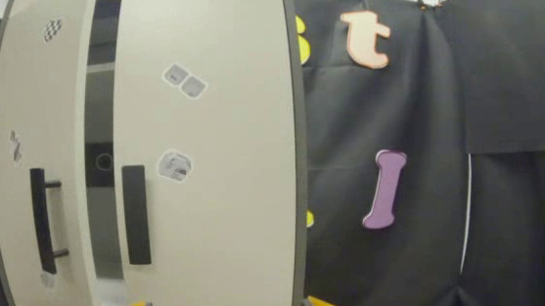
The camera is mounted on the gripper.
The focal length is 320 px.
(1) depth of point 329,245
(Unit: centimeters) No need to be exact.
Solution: 100 cm
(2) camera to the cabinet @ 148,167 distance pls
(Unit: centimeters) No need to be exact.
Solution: 37 cm
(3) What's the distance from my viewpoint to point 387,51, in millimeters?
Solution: 1061 mm
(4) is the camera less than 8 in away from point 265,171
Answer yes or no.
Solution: No
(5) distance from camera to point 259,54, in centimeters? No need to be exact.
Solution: 43 cm
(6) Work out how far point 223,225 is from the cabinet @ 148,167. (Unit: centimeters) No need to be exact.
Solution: 13 cm
